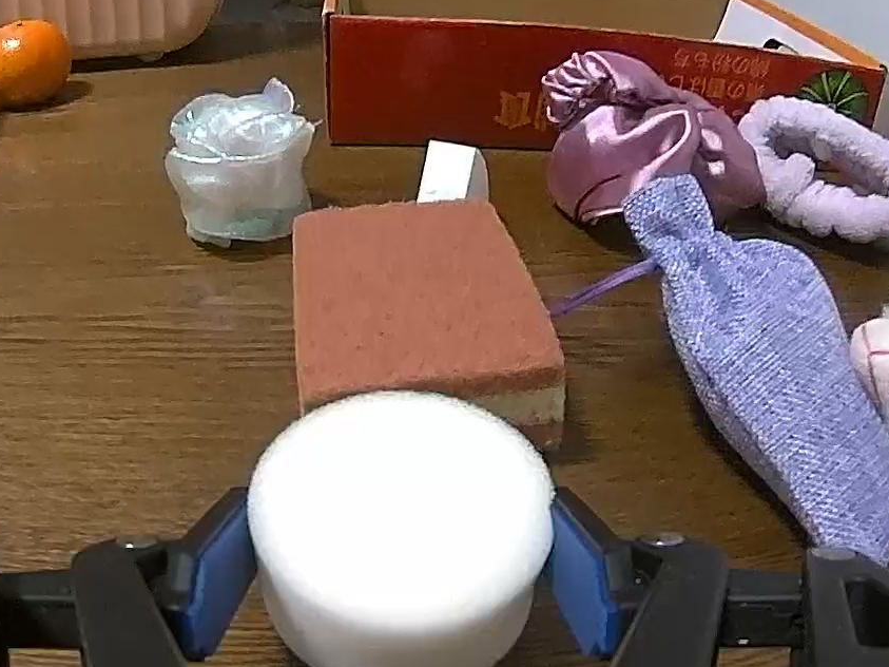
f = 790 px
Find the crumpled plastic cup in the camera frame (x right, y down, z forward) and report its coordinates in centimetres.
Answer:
[-6.1, -5.2, 28.6]
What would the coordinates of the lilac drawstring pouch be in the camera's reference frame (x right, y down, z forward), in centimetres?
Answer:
[10.1, 0.9, 20.2]
